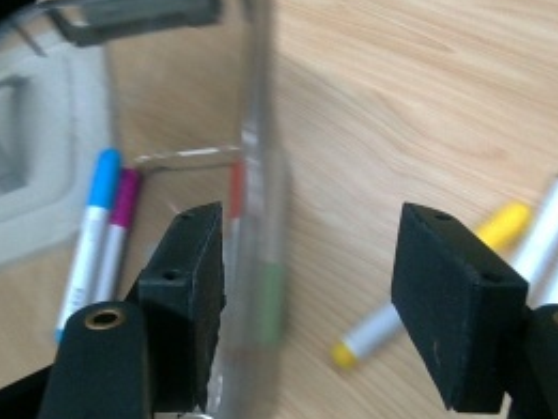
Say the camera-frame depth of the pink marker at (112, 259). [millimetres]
302 mm.
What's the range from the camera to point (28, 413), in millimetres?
62 mm.
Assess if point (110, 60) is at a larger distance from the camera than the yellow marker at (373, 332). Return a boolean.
True
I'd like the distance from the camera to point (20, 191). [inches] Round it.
14 in.
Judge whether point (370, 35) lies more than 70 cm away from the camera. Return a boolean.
False
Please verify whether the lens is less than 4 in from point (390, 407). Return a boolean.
False
